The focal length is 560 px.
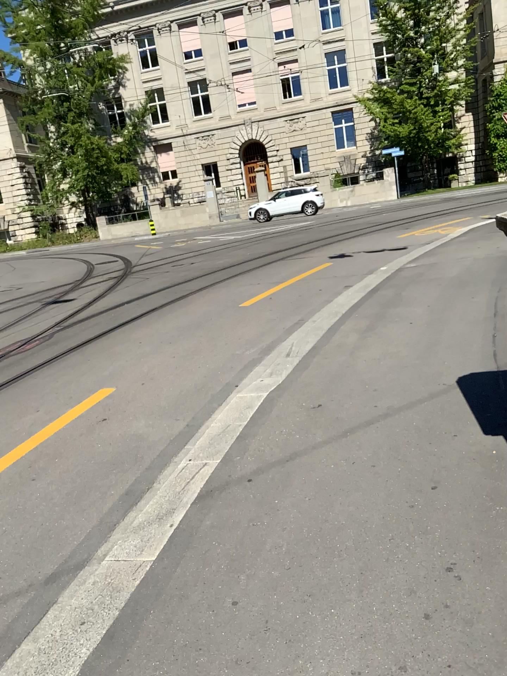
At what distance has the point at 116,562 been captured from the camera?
2346 mm

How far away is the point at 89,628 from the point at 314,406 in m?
1.91

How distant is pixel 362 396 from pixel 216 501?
4.43 feet

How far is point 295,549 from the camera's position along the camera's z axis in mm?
2195

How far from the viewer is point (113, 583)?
221 centimetres

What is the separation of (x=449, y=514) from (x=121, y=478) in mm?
1729

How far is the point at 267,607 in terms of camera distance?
1.92m

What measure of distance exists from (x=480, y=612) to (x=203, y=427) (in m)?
2.01

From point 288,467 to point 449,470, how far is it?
2.53 ft

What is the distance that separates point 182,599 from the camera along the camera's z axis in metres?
2.03

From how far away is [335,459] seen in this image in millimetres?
2822

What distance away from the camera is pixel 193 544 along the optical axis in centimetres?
235

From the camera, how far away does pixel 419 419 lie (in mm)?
3104

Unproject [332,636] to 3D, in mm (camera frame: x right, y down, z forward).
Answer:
(243, 935, 1750)

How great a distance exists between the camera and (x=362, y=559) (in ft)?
6.78

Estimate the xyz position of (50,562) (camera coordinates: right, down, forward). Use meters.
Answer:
(-0.93, 1.03, 2.55)

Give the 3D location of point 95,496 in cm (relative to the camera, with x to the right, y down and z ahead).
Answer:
(-85, 85, 299)
